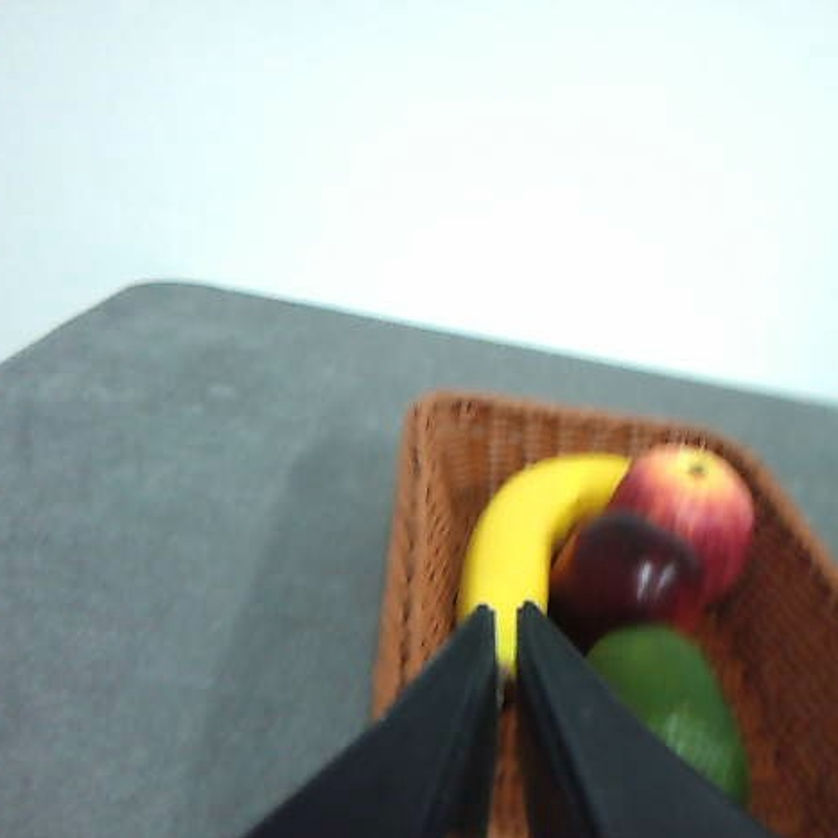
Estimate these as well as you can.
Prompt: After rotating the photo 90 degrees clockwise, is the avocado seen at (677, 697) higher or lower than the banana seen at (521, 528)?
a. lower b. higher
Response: a

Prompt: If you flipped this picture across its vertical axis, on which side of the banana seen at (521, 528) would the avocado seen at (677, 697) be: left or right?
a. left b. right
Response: a

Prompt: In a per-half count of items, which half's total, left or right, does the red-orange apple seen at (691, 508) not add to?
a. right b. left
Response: b

